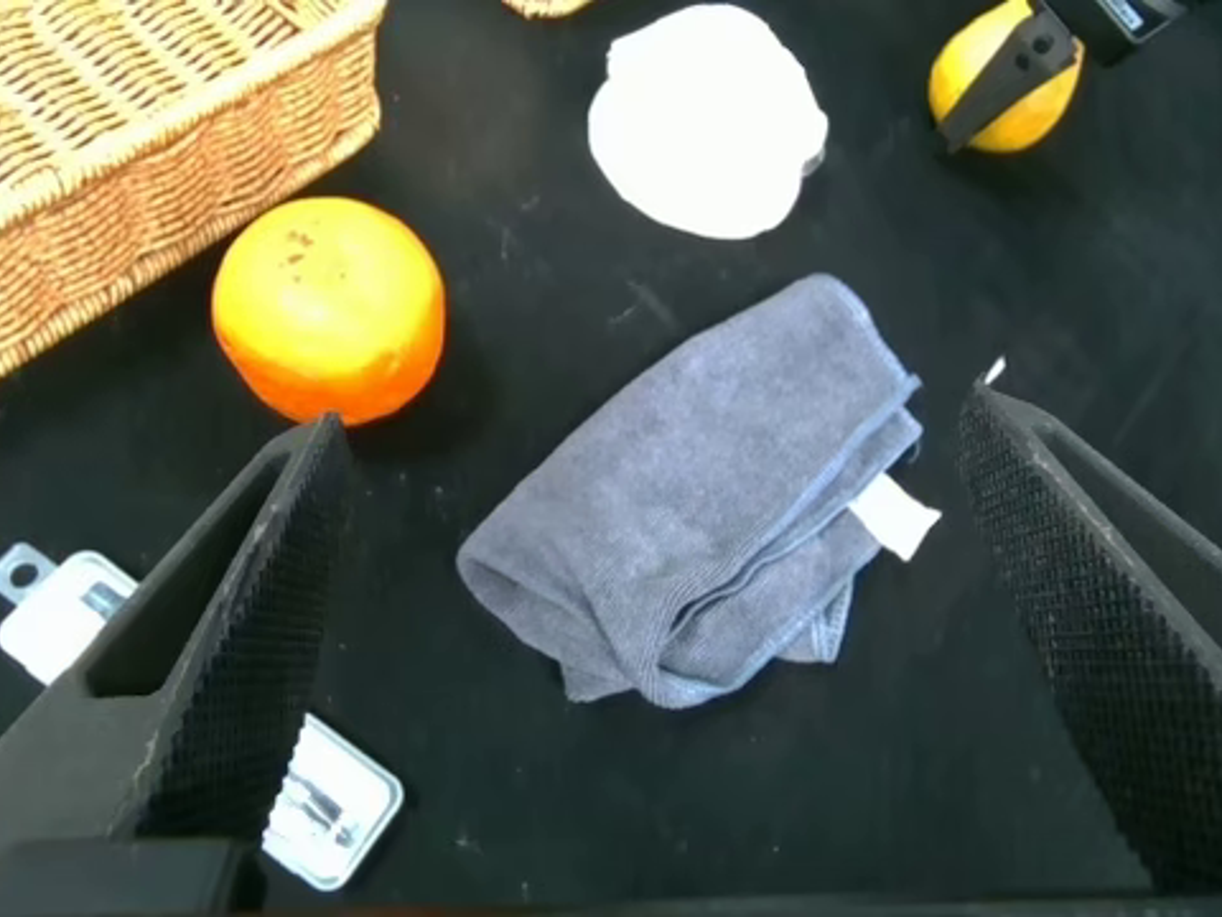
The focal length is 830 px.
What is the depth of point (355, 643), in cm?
26.3
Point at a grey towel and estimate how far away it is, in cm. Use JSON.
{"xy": [663, 561], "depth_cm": 26.6}
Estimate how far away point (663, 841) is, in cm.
26.4
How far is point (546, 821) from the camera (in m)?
0.258
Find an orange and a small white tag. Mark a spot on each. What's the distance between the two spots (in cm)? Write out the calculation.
Orange: pixel (329, 289), depth ≈ 23.6 cm
Small white tag: pixel (889, 510), depth ≈ 30.8 cm
Difference in the image plane ≈ 19.9 cm
Depth difference = 30.8 - 23.6 = 7.2 cm
Straight-line distance = sqrt(difference in the image plane^2 + depth difference^2) = sqrt(19.9^2 + 7.2^2) = 21.2 cm
